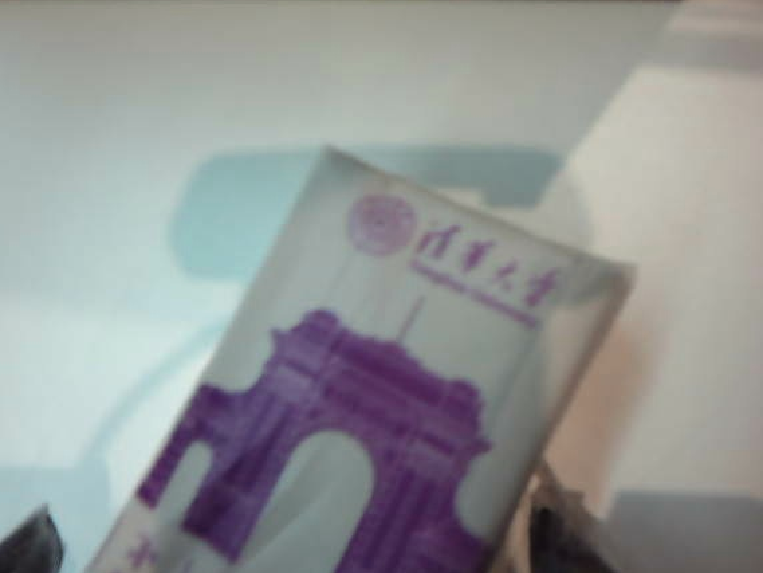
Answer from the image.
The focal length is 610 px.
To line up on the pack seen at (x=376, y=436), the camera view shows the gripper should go up.
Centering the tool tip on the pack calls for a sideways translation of 1.2 centimetres to the right.
